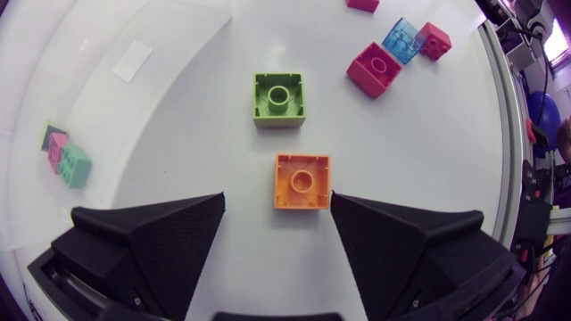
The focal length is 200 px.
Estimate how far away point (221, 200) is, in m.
0.105
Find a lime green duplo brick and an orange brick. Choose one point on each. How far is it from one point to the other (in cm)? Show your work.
Lime green duplo brick: at (278, 87), depth ≈ 12.3 cm
Orange brick: at (302, 169), depth ≈ 12.1 cm
Difference in the image plane ≈ 5.3 cm
Depth difference = 12.3 - 12.1 = 0.2 cm
Straight-line distance = sqrt(difference in the image plane^2 + depth difference^2) = sqrt(5.3^2 + 0.2^2) = 5.3 cm
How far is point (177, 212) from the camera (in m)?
0.060
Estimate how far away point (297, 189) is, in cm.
11.6
